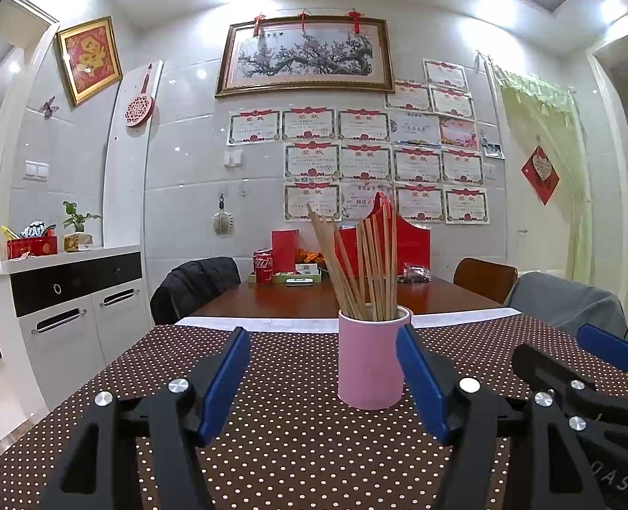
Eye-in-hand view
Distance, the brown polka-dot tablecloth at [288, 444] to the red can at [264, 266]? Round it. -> Looks like 0.8m.
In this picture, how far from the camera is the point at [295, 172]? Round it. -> That's 1.3m.
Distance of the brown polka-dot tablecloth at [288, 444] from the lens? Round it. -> Maybe 0.2m.
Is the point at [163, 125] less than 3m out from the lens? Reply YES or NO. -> YES
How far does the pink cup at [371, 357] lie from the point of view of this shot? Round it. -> Roughly 0.3m.
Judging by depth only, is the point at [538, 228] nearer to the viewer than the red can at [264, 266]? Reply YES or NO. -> NO
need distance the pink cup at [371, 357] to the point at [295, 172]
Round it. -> Close to 1.2m.
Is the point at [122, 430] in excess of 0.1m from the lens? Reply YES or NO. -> NO
